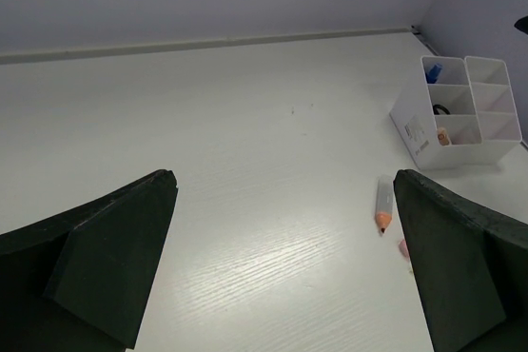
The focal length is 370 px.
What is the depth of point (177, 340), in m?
0.38
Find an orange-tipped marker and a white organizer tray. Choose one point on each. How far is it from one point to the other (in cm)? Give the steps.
Orange-tipped marker: at (383, 215), depth ≈ 54.6 cm
White organizer tray: at (472, 87), depth ≈ 66.3 cm
Offset across the image ≈ 27.6 cm
Depth offset = 66.3 - 54.6 = 11.7 cm
Distance = √(offset across the image² + depth offset²) = √(27.6² + 11.7²) = 30.0 cm
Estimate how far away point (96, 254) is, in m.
0.09
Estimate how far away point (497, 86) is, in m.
0.68
